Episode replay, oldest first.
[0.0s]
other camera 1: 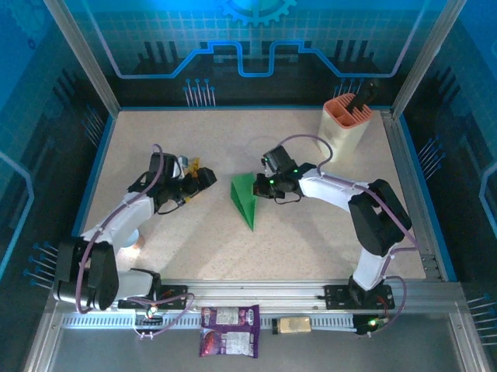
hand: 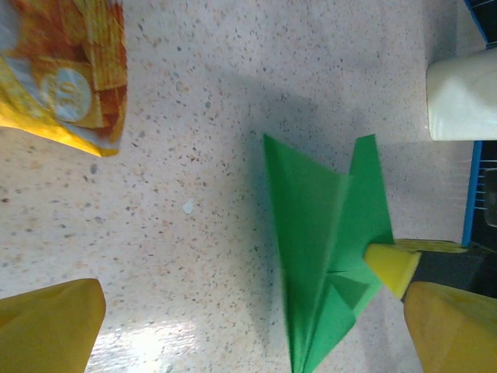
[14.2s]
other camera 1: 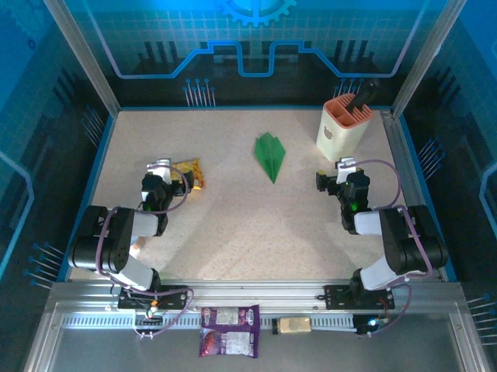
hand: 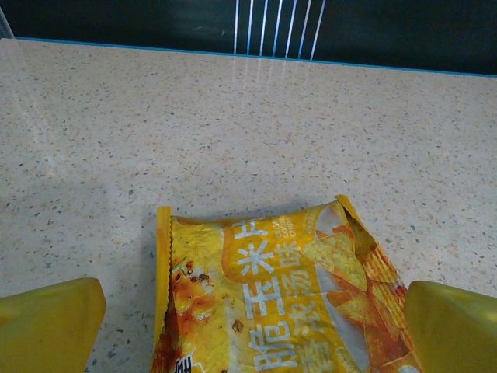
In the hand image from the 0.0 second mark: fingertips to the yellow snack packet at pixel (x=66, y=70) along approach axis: 2.3 inches
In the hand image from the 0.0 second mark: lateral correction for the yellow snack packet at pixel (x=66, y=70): left
